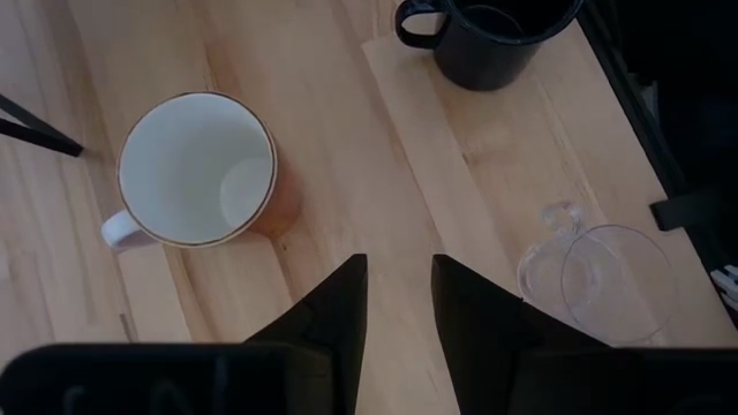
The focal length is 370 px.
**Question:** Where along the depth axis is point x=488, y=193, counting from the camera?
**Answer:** Approximately 0.325 m.

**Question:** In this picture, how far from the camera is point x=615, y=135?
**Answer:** Approximately 0.329 m.

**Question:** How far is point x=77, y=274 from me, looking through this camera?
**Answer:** Approximately 0.325 m.

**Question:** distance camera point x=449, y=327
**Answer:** Approximately 0.088 m.

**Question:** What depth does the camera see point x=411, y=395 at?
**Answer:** Approximately 0.303 m.

